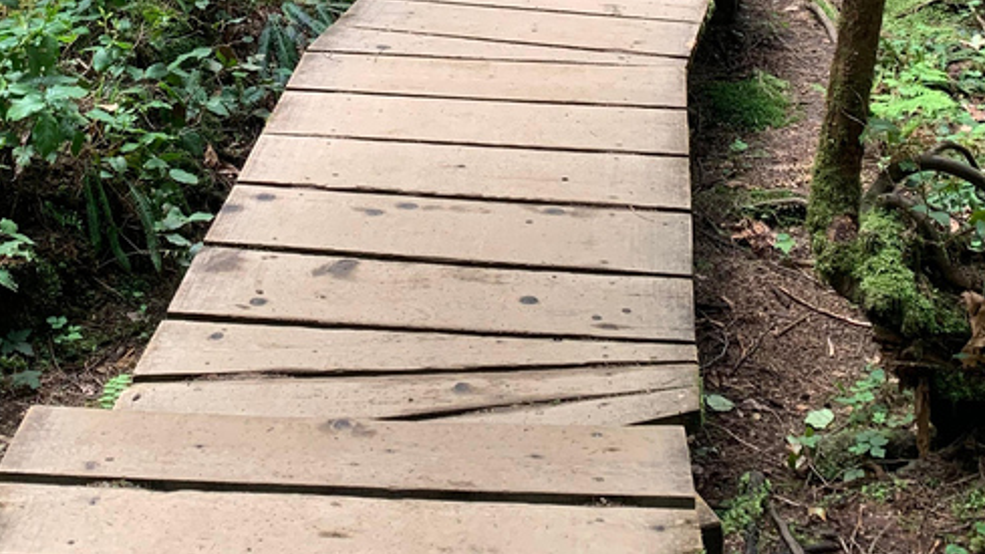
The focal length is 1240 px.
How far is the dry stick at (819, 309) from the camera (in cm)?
437.1
